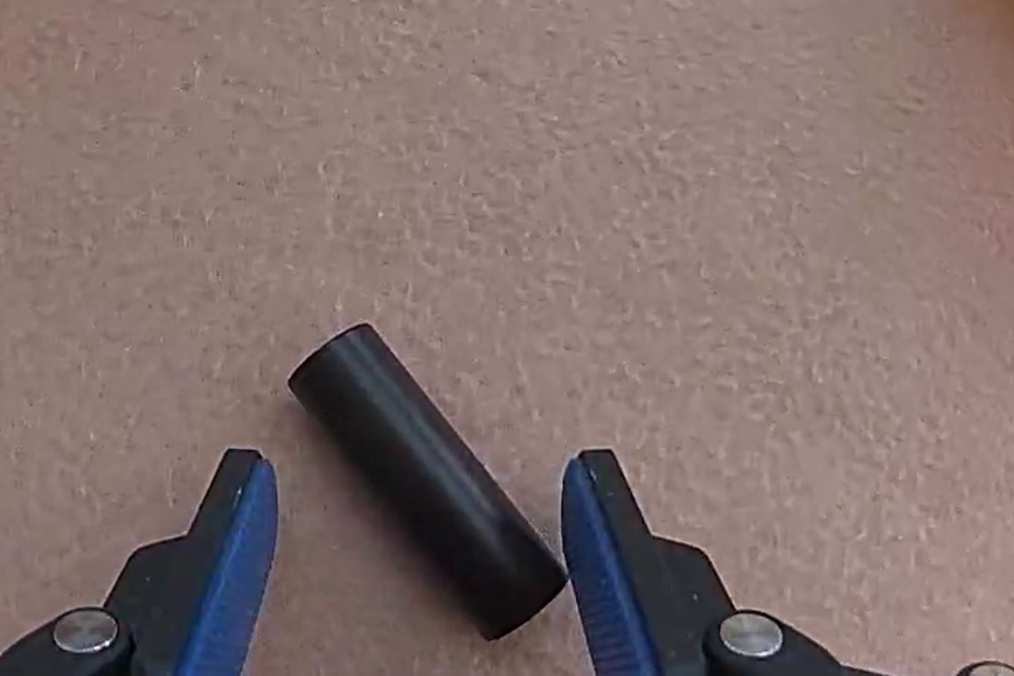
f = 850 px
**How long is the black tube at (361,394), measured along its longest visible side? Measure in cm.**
In real life, the black tube at (361,394) is about 5.2cm long.

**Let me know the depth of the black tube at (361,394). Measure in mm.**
The black tube at (361,394) sits 125mm from the camera.

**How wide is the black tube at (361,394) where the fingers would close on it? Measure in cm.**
Edge to edge, the black tube at (361,394) spans 1.5cm.

